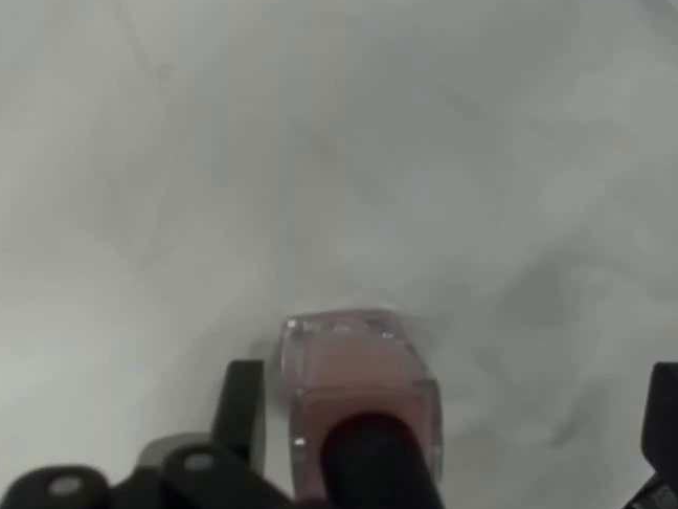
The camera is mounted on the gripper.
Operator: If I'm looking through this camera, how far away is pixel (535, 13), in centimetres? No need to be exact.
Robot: 17 centimetres
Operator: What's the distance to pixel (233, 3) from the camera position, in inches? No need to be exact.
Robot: 6 inches
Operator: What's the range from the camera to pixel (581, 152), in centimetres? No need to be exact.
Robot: 18 centimetres
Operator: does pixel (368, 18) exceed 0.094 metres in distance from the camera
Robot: yep
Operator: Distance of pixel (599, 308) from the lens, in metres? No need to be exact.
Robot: 0.19 metres
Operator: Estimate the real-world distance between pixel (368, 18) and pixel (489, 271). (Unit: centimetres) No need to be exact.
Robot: 6 centimetres
